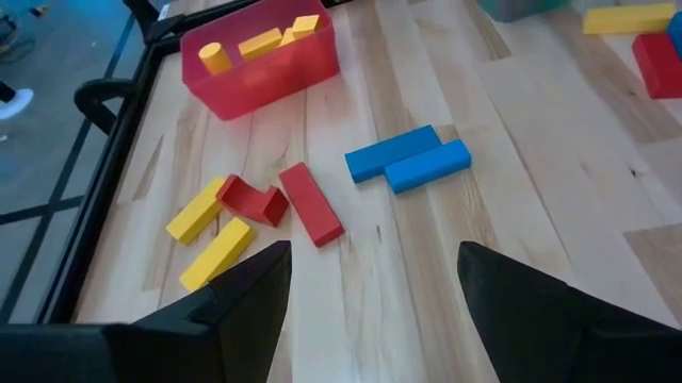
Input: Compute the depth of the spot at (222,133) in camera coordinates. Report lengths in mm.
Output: Approx. 429 millimetres.
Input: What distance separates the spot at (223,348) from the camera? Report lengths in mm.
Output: Approx. 58 millimetres.
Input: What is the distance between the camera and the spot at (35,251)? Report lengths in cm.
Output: Approx. 162 centimetres.
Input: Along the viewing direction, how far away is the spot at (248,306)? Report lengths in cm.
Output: Approx. 7 centimetres.
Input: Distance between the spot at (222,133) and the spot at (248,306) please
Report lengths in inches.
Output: Approx. 16 inches.
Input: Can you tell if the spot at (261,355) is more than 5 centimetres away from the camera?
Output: Yes.
